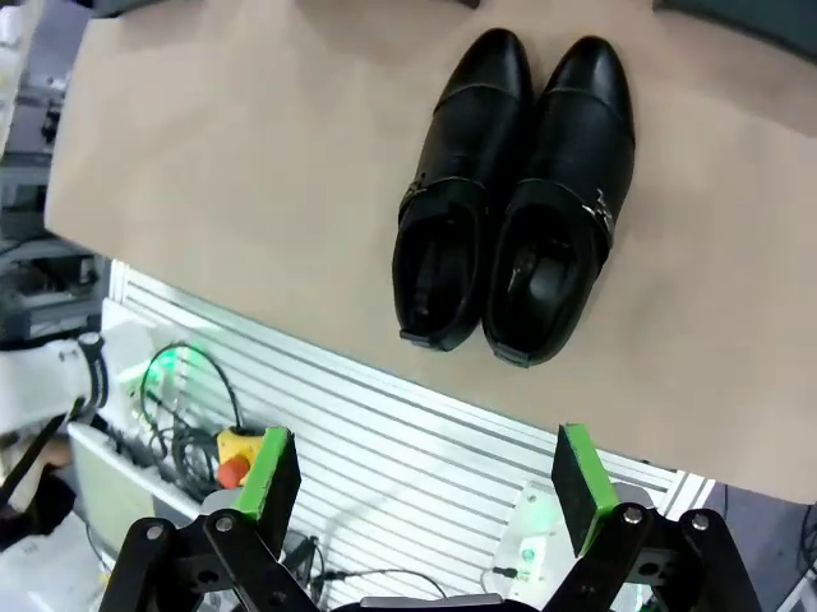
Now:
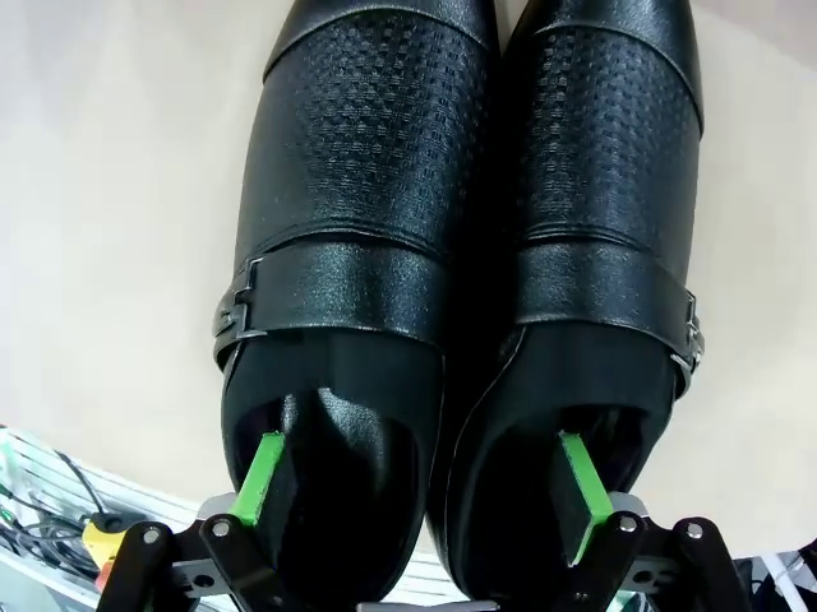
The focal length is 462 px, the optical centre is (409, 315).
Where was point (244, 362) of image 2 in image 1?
[414, 205]
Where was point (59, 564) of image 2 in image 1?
[175, 481]
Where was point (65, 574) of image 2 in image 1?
[177, 490]
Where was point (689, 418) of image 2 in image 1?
[659, 319]
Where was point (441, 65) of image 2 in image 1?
[502, 107]
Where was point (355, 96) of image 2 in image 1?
[469, 116]
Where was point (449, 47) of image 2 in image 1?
[506, 101]
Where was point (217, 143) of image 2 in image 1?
[408, 143]
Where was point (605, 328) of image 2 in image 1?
[547, 185]
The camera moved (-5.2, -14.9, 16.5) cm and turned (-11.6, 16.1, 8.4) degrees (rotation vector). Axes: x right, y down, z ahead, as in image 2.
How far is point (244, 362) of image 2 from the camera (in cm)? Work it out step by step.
Match in image 1: (414, 205)
Lens distortion: too large to triangulate
Estimated depth ≈ 11.7 cm
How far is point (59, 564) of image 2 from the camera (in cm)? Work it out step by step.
Match in image 1: (175, 481)
Lens distortion: too large to triangulate
Estimated depth ≈ 49.4 cm
